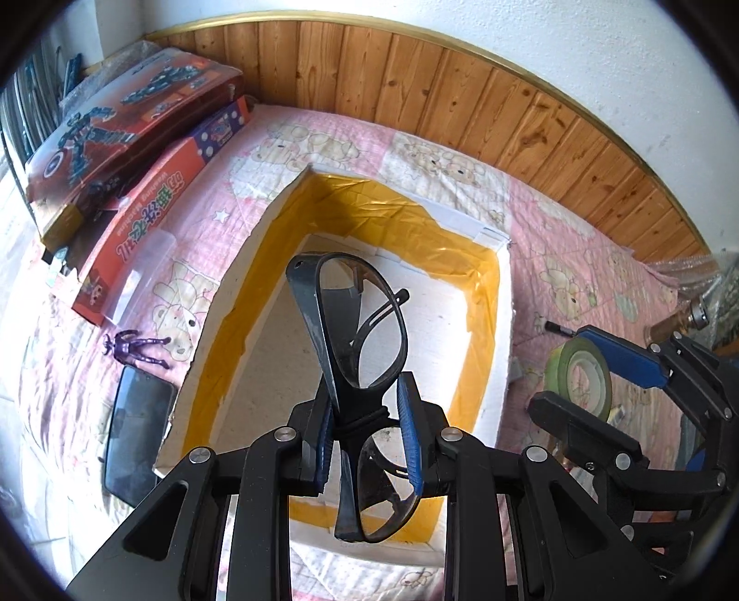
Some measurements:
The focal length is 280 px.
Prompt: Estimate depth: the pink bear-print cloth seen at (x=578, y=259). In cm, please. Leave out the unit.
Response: 44.5

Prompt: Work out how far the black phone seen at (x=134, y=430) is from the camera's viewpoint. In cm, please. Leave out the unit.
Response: 22.1

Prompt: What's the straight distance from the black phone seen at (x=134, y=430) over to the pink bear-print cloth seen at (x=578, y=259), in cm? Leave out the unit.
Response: 75.7

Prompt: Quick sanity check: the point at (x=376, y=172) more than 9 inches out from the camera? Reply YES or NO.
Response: YES.

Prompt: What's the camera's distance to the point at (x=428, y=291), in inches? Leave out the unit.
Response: 14.0

